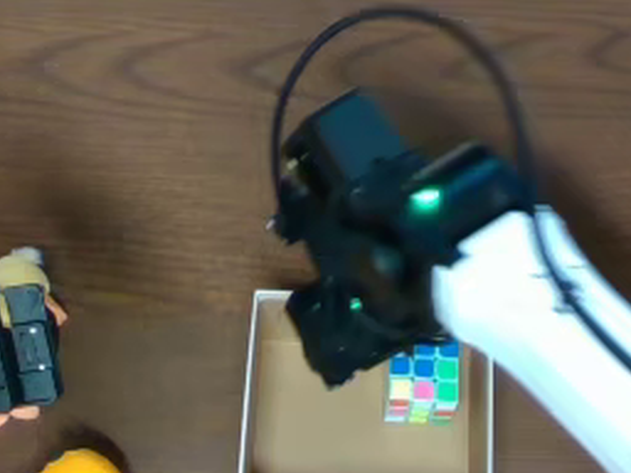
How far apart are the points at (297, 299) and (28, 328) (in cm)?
18.4
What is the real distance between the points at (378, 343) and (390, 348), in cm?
1.0
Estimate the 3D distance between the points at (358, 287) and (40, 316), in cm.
19.2
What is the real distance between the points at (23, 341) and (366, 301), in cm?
20.3
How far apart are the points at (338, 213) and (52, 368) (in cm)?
18.5
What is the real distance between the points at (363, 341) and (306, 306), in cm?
4.3
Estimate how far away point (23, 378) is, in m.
0.630
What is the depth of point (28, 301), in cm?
62.6
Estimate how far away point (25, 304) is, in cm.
62.7
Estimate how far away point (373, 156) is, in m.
0.623
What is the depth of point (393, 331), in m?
0.699
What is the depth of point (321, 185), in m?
0.650
